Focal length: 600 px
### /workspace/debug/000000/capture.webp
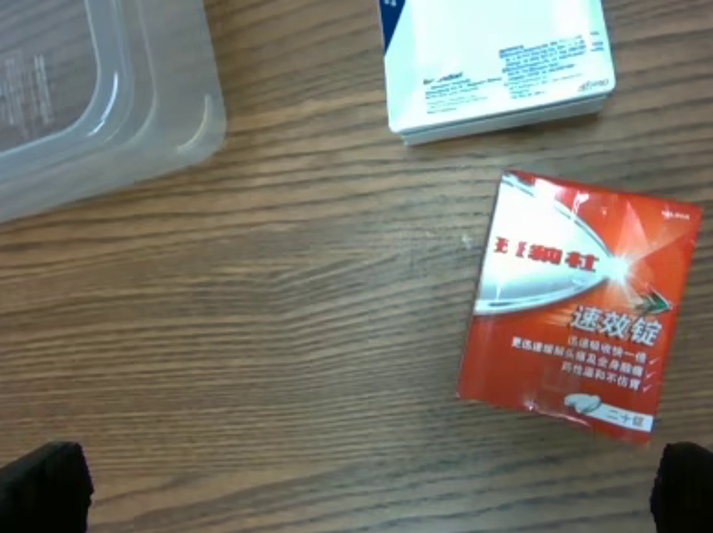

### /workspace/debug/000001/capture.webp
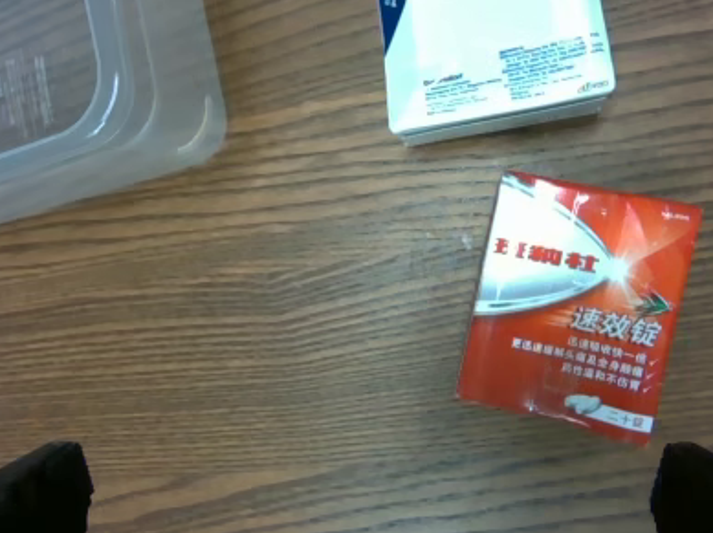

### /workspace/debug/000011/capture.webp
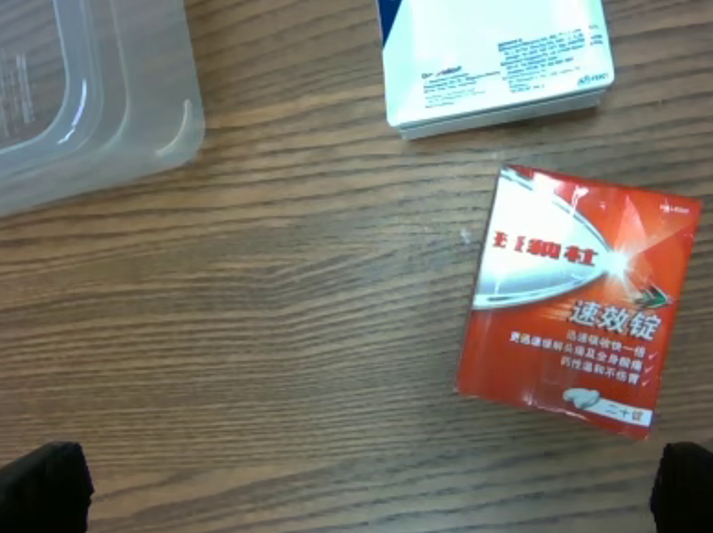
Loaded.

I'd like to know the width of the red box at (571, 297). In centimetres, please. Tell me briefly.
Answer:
Roughly 6.8 centimeters.
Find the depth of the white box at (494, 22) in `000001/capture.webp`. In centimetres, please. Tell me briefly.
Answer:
Estimated at 21.1 centimeters.
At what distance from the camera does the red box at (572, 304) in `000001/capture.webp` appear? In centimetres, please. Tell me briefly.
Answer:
21.1 centimeters or so.
